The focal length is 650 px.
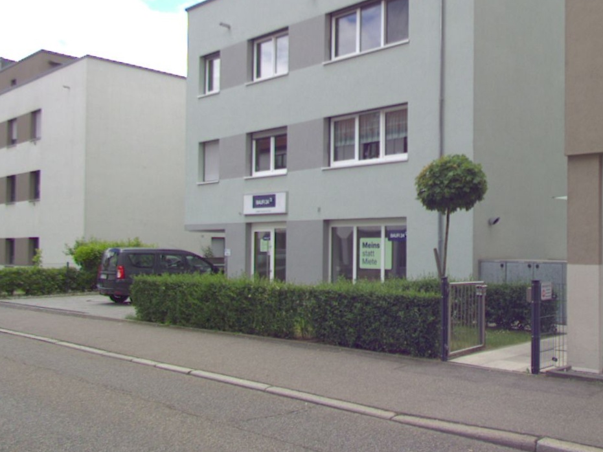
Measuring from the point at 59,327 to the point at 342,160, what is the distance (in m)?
8.80

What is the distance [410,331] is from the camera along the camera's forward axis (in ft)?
28.8

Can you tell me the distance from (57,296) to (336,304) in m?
16.4

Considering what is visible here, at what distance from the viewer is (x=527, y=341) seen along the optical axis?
387 inches

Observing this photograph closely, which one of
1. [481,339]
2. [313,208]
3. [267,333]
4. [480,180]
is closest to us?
[480,180]

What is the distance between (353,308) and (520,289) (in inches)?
133

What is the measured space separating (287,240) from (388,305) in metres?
9.33

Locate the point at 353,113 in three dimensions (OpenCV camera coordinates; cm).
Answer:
(137, -278, 1647)

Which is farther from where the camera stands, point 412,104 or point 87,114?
point 87,114

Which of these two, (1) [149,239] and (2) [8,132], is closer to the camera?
(1) [149,239]

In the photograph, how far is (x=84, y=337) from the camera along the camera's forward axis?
1285 centimetres

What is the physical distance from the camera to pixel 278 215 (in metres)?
18.4

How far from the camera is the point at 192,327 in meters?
13.0

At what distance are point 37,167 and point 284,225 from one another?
58.1 feet

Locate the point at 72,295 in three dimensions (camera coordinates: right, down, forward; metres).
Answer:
(-7.82, 2.36, 23.72)

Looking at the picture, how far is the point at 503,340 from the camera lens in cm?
998

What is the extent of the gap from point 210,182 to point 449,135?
379 inches

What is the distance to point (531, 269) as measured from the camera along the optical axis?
12.6m

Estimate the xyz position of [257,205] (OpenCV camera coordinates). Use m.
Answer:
(-1.22, -0.57, 19.13)

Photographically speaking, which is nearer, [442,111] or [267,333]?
[267,333]

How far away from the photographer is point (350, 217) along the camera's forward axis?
16.3 m

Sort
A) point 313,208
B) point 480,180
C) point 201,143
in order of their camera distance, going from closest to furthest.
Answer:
point 480,180, point 313,208, point 201,143

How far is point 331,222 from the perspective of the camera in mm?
17165
